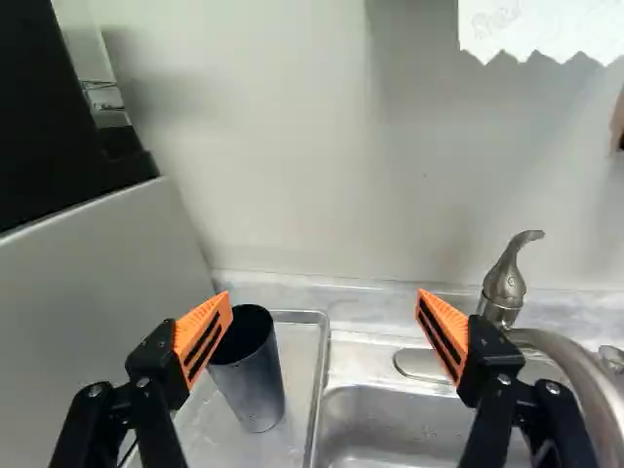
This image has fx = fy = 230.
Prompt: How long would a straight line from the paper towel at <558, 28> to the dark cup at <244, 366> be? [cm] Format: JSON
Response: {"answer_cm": 35.2}

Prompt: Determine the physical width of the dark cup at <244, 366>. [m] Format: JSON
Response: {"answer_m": 0.078}

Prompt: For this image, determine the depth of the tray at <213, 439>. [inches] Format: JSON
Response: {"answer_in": 12.5}

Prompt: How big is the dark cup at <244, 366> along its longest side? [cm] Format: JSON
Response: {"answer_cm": 17.3}

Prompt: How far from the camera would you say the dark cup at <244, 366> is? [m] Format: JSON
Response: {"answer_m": 0.246}

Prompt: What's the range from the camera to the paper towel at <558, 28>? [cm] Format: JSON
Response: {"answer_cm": 12.1}

